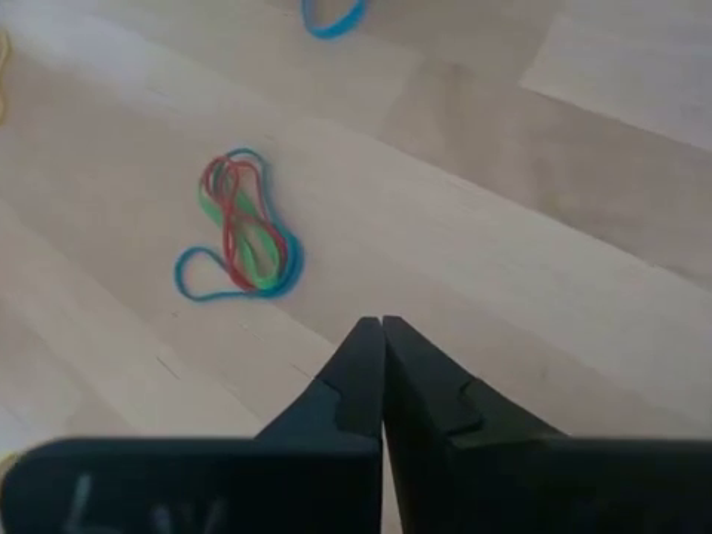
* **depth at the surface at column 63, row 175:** 29.7 cm.
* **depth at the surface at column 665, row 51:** 19.9 cm.
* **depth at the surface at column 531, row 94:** 21.3 cm.
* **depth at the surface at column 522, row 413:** 6.5 cm.
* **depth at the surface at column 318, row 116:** 24.5 cm.
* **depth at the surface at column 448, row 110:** 22.3 cm.
